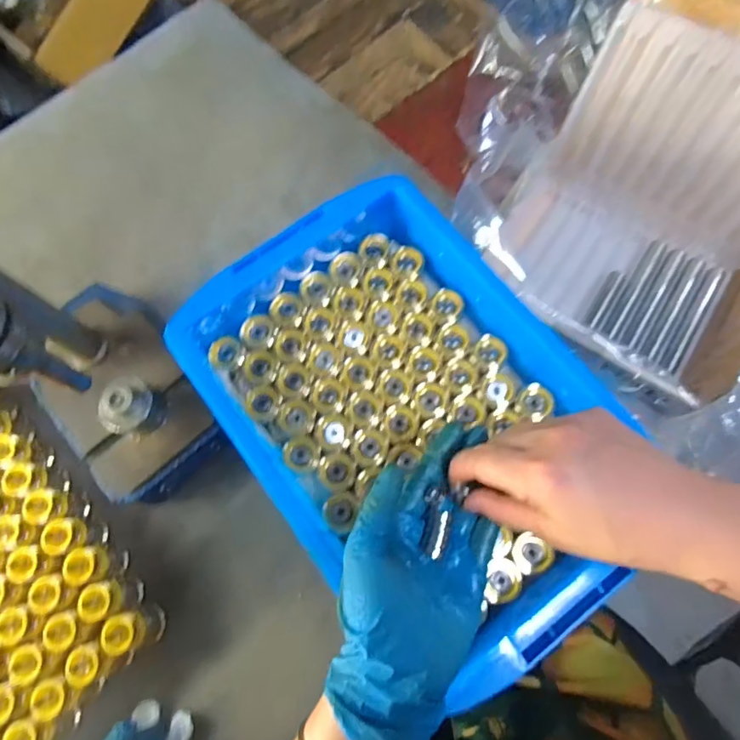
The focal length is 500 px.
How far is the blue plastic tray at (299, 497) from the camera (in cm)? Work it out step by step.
Endpoints: (247, 253), (582, 623)
Real span ~ 39.5 cm
Span in pixels = sqrt((582 - 247)**2 + (623 - 253)**2) = 499 px
Distance = focal length * real span / span in pixels = 500 * 39.5 / 499 = 39.6 cm
